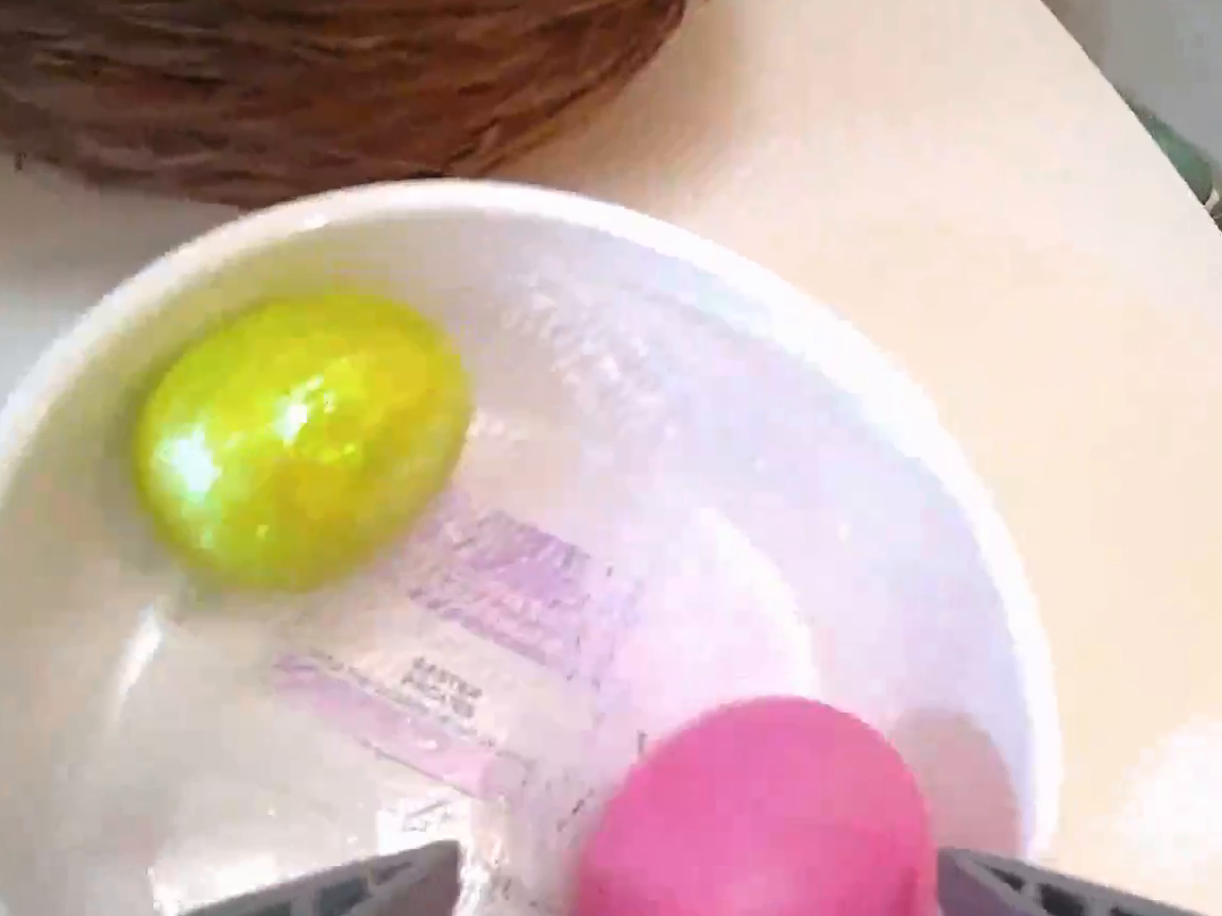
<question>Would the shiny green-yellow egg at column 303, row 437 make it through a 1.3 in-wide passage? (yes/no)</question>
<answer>no</answer>
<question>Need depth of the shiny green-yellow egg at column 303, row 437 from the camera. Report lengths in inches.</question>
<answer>roughly 4.7 in</answer>
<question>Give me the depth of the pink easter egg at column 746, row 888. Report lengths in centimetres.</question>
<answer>roughly 11.7 cm</answer>
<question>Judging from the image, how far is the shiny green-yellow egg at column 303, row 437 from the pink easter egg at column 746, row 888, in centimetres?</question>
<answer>roughly 7.3 cm</answer>
